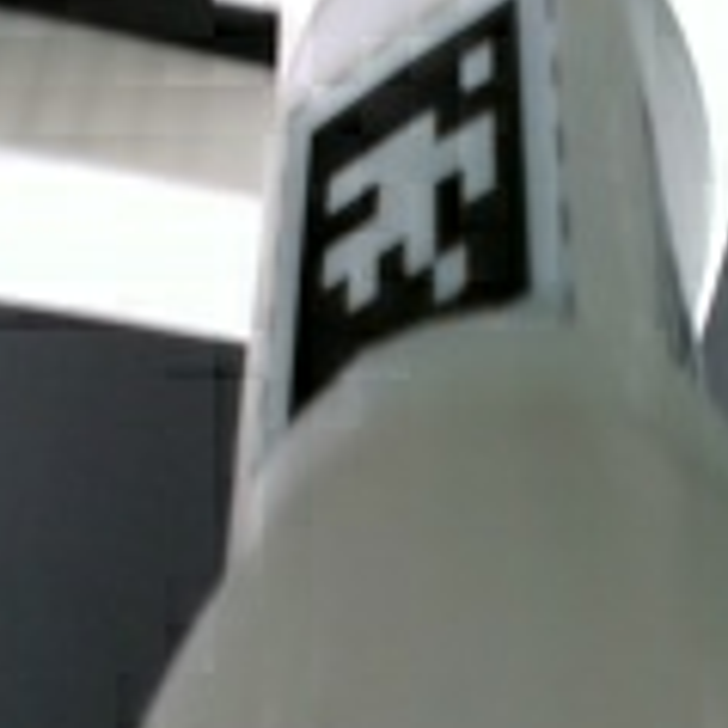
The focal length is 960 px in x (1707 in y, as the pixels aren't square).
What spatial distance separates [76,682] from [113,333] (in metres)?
0.071

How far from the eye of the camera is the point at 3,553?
25.8 cm

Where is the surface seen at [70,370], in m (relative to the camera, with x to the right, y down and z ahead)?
(-0.071, 0.001, 0.238)

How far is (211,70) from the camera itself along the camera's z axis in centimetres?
20.6

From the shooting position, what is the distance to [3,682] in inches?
10.81

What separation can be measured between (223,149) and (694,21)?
9.0 centimetres

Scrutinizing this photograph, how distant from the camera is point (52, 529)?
255mm

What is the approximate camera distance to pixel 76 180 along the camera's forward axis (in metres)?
0.184

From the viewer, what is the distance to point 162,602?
0.871ft

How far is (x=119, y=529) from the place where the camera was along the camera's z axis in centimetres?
25.6

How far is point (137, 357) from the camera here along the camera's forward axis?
0.237 m

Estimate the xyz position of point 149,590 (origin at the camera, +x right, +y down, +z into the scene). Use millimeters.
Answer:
(-58, 34, 264)

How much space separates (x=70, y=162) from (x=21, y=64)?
0.023 meters

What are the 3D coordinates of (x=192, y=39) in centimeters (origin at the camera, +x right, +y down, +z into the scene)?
(-3.6, -3.9, 20.9)

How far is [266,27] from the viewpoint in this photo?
0.207 metres
